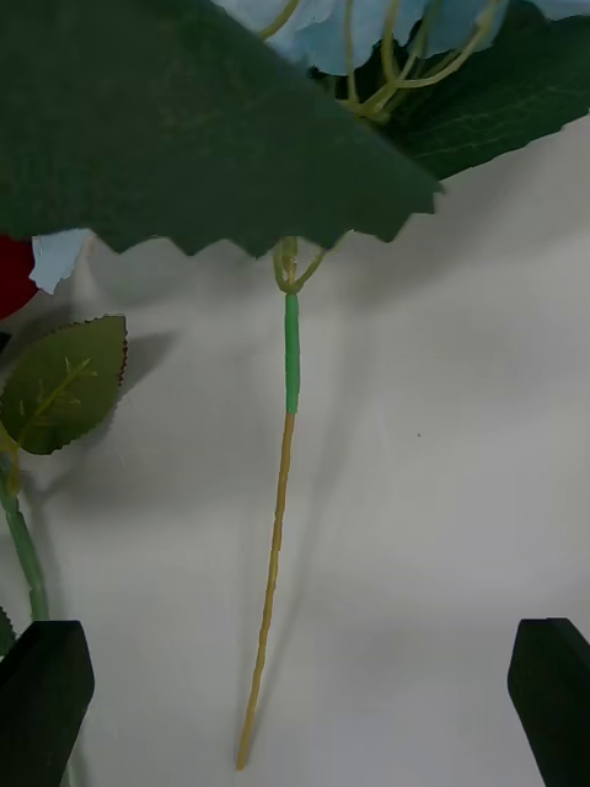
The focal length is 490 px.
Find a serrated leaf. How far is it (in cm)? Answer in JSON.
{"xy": [62, 386], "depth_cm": 16.1}
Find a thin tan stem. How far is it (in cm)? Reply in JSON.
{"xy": [289, 422], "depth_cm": 14.2}
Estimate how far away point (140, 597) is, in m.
0.175
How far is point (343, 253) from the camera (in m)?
0.152
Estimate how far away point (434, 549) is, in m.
0.161
